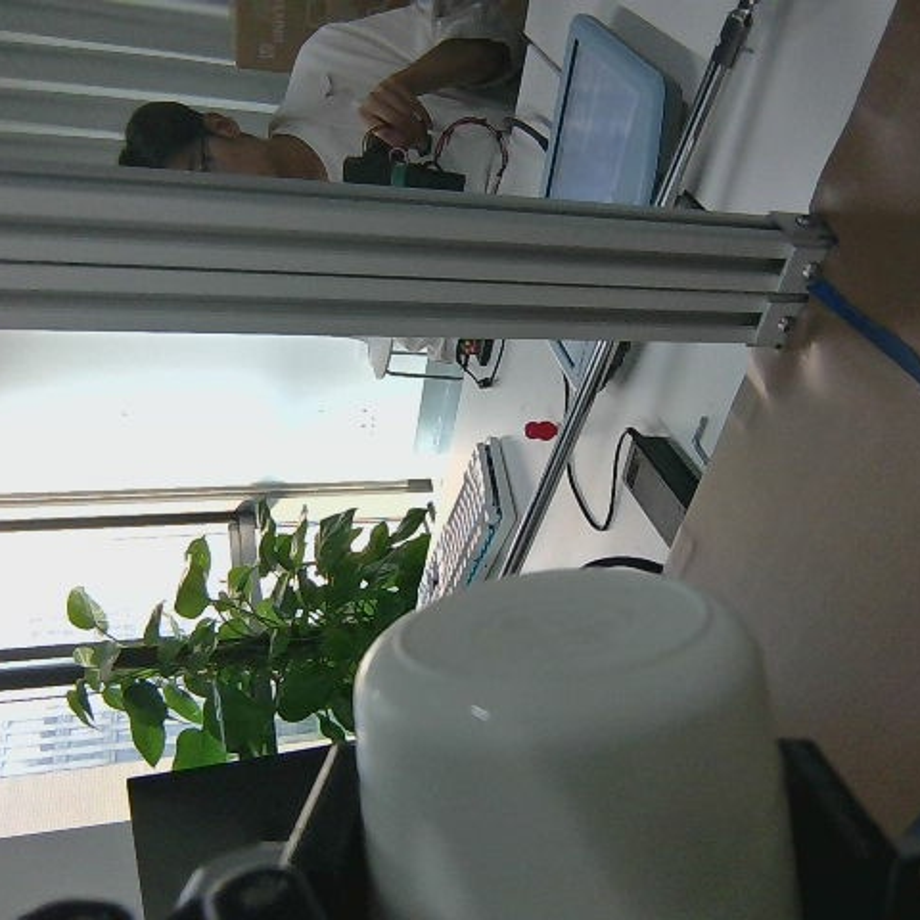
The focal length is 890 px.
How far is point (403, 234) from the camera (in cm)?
37.9
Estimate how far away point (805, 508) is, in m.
0.481
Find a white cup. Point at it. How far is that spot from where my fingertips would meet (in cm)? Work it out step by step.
Where the fingertips would meet: pixel (571, 781), depth ≈ 16.0 cm
White cup: pixel (568, 756), depth ≈ 10.4 cm
Ahead = object depth - fingertip depth = 10.4 - 16.0 = -5.6 cm
Right of the fingertips ≈ -0.5 cm
Down from the fingertips ≈ -2.3 cm
Straight-line distance = √(ahead² + right² + down²) = √((-5.6)² + (-0.5)² + (-2.3)²) = 6.1 cm
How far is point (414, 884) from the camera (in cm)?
11.3
